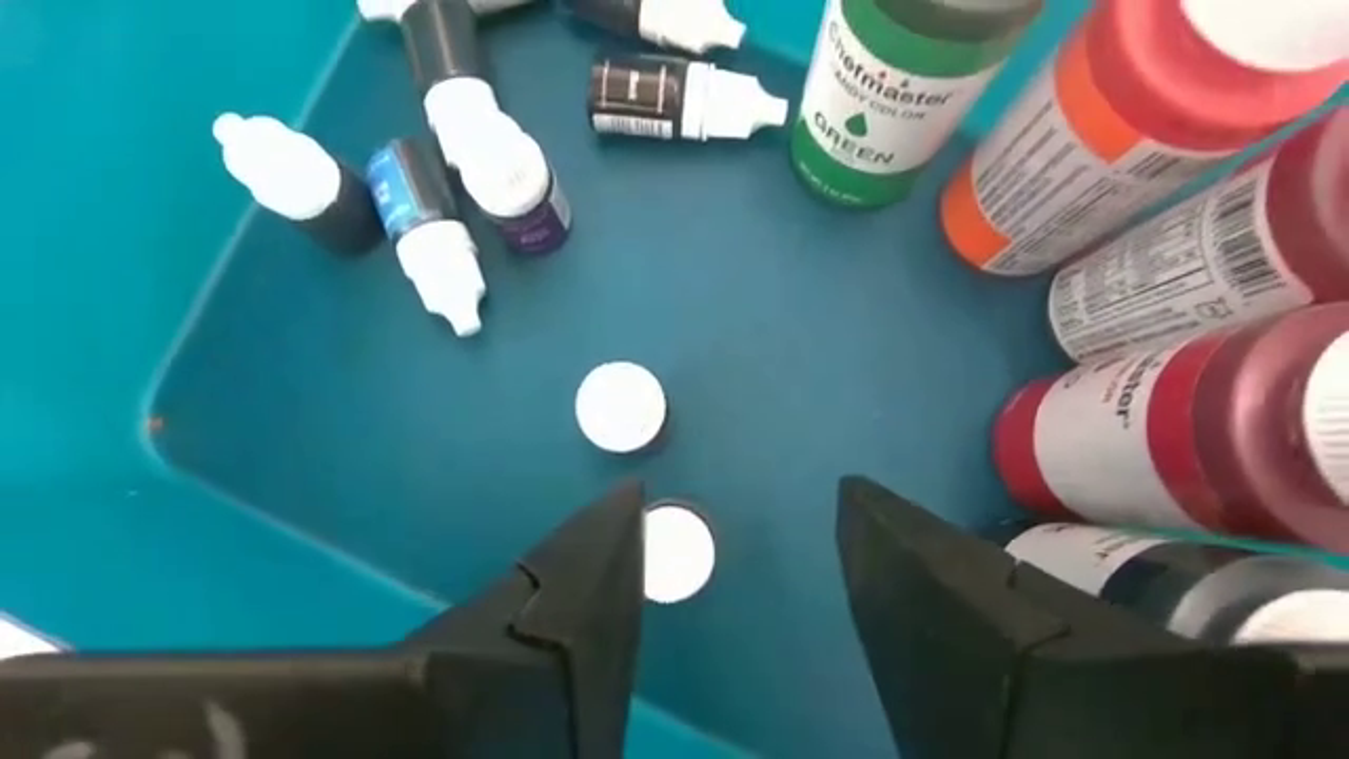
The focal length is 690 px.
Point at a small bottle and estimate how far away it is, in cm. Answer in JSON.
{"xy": [302, 182], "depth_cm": 14.4}
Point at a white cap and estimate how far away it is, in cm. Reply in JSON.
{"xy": [620, 397], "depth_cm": 12.6}
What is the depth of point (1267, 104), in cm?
9.6
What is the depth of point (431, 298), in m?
0.160
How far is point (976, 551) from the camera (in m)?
0.077
